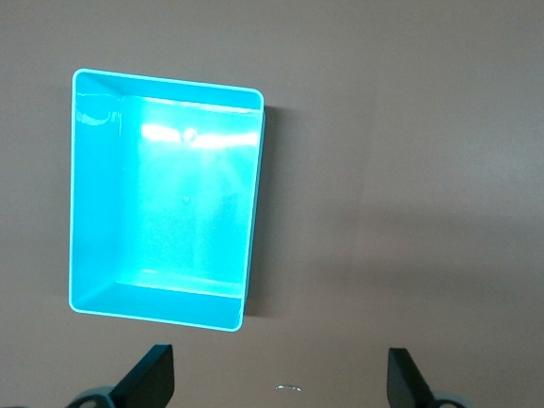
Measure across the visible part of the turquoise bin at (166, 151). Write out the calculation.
Actual size ≈ 32.2 cm
Edges: (147, 319), (170, 79)
Size in pixels = √((170 - 147)² + (319 - 79)²) = 241 px
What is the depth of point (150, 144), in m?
0.560
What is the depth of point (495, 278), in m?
0.590
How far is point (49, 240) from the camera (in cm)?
58.7
